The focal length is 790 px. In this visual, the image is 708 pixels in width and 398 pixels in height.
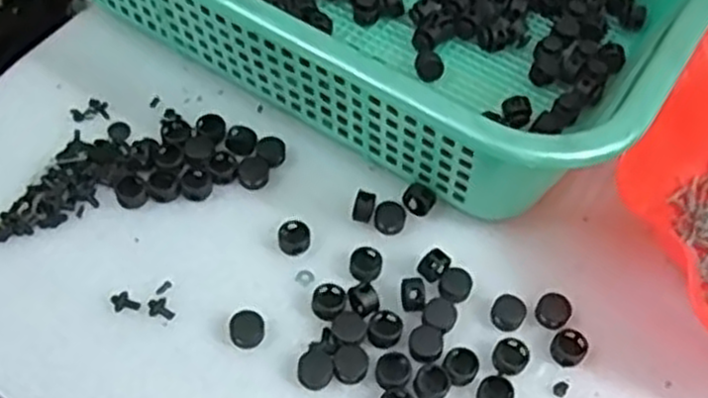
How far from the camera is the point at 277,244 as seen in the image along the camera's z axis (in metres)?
0.426

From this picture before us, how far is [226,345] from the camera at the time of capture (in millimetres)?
389

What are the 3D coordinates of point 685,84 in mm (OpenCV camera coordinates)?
(196, -68, 464)

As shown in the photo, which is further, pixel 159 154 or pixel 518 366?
pixel 159 154

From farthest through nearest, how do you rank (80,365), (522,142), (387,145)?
(387,145), (80,365), (522,142)

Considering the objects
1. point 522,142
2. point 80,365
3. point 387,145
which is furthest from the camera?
point 387,145

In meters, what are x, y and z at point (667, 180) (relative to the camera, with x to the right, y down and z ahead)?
(0.181, -0.011, 0.453)

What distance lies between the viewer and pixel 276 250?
1.389ft

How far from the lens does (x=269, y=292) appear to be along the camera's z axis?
40.8cm

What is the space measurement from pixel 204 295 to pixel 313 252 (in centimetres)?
6.1

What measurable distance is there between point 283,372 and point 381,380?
0.048 metres

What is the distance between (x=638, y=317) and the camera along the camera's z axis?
1.347 feet

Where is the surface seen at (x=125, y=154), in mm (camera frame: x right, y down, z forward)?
(-130, -25, 452)

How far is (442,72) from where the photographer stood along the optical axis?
19.30 inches

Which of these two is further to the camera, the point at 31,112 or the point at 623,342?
the point at 31,112

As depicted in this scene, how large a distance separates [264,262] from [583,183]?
0.193 metres

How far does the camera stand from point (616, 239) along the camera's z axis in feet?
1.430

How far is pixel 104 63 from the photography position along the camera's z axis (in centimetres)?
49.6

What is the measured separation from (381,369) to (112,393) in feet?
0.421

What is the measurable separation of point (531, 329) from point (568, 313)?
21 mm

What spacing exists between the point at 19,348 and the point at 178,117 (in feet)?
0.523

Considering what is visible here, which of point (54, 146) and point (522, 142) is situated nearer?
point (522, 142)

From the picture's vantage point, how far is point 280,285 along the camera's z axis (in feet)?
1.350
